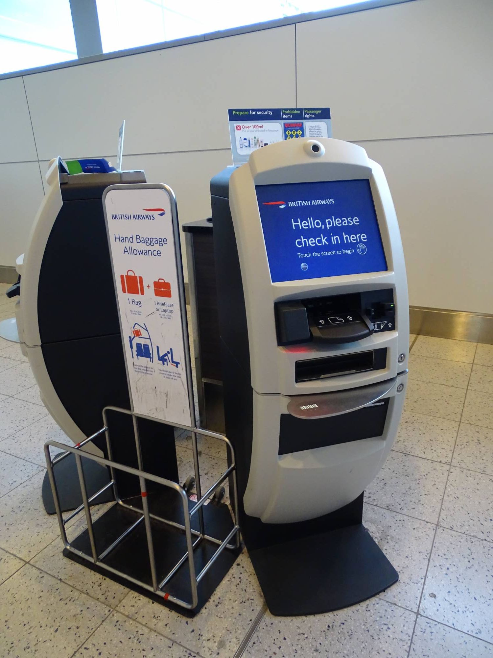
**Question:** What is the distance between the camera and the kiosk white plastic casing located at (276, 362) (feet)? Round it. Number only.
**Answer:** 5

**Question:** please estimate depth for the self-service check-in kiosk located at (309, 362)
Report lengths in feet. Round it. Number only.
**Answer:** 5

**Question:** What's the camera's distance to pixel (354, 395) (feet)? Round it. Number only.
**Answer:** 5

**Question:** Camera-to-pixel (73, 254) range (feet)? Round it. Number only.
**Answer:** 7

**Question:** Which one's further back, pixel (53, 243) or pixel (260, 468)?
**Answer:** pixel (53, 243)

